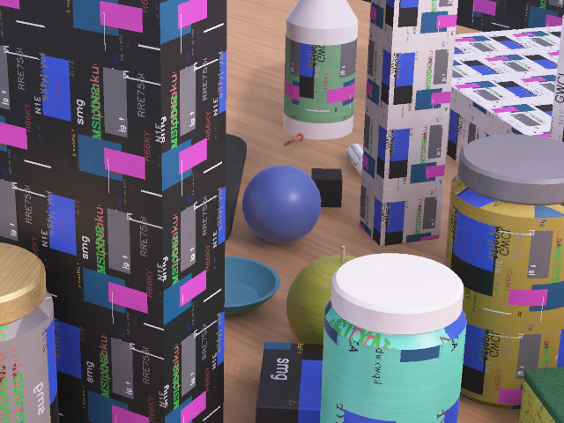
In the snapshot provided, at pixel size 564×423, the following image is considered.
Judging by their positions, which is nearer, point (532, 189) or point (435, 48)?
point (532, 189)

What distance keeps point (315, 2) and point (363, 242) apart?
0.26 metres

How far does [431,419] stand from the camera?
658mm

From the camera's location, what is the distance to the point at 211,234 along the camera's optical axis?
655mm

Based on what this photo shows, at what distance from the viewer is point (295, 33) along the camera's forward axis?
44.46 inches

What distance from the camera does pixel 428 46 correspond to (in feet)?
2.97

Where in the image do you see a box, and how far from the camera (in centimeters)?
[290,383], 73.3 centimeters

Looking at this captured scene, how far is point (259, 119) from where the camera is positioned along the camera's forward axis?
3.943 ft

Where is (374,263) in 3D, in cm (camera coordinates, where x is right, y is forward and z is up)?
(4.7, 67.8, -2.7)

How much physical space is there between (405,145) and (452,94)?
19.3 cm

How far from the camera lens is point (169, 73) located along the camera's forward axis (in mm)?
590

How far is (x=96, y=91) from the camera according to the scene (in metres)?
0.60

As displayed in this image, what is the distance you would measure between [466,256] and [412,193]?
22.1cm

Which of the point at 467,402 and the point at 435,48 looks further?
the point at 435,48

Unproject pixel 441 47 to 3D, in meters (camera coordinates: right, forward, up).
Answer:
(0.109, 0.908, 0.113)

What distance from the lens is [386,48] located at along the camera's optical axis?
0.90m

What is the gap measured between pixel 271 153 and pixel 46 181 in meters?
0.49

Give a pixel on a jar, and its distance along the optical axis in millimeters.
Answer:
[508,262], 714 millimeters

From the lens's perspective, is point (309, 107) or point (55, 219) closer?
point (55, 219)
